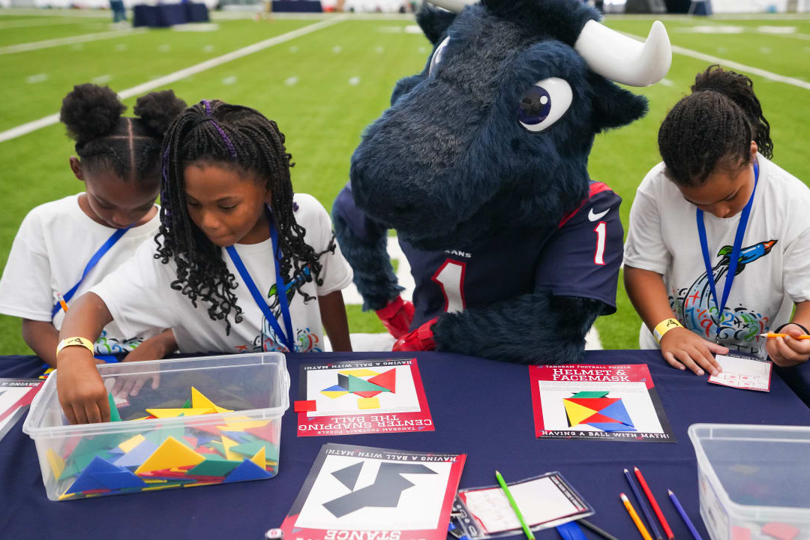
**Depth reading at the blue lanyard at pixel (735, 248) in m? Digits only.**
1.613

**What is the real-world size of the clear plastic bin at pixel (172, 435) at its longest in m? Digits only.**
0.325

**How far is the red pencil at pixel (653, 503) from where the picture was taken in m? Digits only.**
1.109

